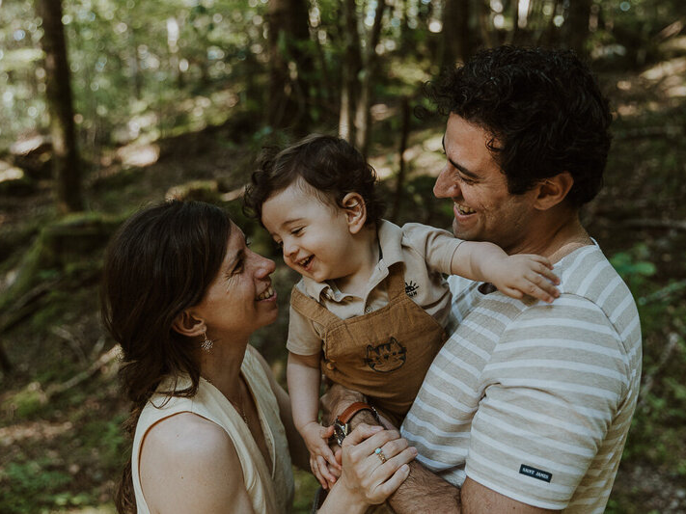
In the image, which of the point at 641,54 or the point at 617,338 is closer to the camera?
the point at 617,338

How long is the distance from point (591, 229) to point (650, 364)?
6.96 feet

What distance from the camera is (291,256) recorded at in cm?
202

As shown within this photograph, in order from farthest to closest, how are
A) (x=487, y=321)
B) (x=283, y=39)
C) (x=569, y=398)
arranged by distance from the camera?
(x=283, y=39) → (x=487, y=321) → (x=569, y=398)

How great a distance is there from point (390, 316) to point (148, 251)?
2.84 ft

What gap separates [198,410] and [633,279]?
179 inches

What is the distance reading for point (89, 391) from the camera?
622 centimetres

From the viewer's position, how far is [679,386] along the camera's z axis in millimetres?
4655

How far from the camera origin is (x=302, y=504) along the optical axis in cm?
420

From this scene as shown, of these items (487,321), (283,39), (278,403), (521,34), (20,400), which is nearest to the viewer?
(487,321)

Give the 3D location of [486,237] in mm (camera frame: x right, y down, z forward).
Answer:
(519, -70, 1912)

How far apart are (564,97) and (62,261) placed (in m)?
8.29

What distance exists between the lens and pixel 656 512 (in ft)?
12.4

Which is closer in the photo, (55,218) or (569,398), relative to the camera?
(569,398)

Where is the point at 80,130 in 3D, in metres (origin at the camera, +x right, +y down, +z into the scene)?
(-8.13, -3.91, 16.26)

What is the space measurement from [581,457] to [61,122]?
9.54m

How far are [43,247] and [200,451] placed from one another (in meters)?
7.85

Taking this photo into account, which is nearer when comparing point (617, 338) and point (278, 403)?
point (617, 338)

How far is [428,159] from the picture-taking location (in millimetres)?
8507

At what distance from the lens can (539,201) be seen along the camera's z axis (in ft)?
5.94

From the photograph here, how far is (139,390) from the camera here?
185 cm

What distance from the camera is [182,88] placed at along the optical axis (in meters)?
16.3

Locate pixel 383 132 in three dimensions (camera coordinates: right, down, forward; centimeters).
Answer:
(79, -243, 1032)
